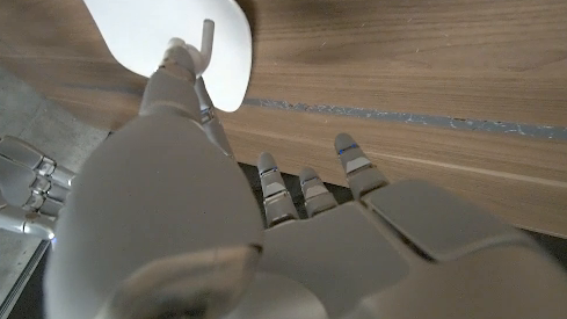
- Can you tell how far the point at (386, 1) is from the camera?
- 21.1 centimeters
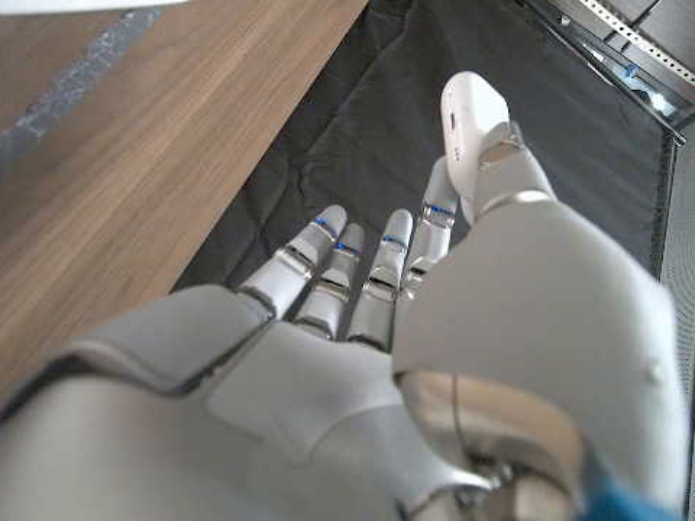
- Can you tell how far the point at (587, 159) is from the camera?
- 70.2 centimeters
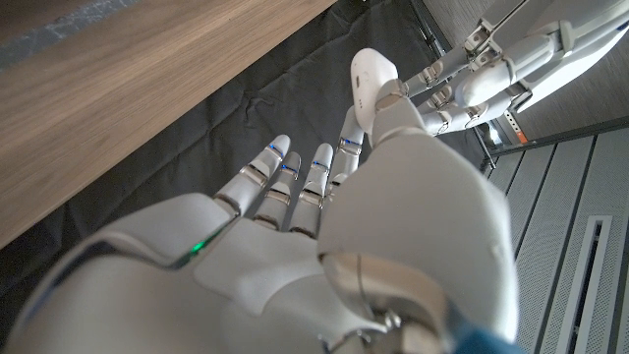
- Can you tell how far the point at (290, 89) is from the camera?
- 56.6 centimeters
